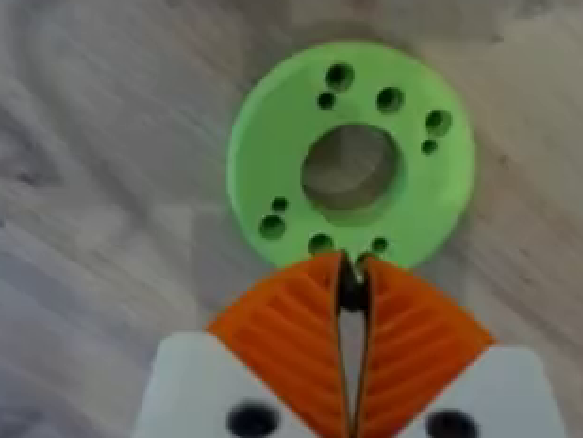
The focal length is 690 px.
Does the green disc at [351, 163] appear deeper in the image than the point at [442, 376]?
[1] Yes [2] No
1
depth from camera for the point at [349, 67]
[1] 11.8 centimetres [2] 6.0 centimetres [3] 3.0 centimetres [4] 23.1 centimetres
4
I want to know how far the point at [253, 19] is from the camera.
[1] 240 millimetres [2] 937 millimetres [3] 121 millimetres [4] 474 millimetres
1
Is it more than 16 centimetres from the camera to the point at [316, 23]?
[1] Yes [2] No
1
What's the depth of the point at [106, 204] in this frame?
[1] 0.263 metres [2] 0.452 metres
1
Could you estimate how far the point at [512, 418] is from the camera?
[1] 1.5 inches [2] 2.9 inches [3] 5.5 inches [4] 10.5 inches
3
